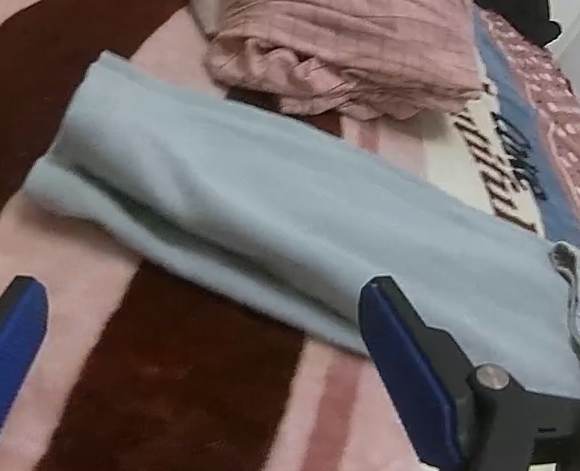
Pixel (79, 359) is how far from the camera in centimetres? Answer in a sentence. Pixel (79, 359) has a depth from the camera of 14.8 cm.
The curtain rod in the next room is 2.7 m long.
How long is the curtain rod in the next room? 2.7 m
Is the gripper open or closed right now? It's open.
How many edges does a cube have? 12 edges
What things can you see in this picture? I can see a folded pale blue-grey cloth, a crumpled pink cloth, a brown and pink striped blanket, some other patterned fabric and parts of a gripper.
Of pixel (382, 467) and pixel (91, 319), which has the smaller depth? Answer in a sentence. Comparing how far pixel (382, 467) and pixel (91, 319) are from the camera, the nearer is pixel (91, 319).
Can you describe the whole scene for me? A long, folded piece of pale blue-grey fabric lies across a brown and pink striped blanket. Behind it is a crumpled pink cloth, with more patterned fabric off to the right. The dark and blue fingers of a gripper reach in from the bottom of the view.
is the camera less than 9 cm away from the spot seen at (268, 206)
(Y/N) N
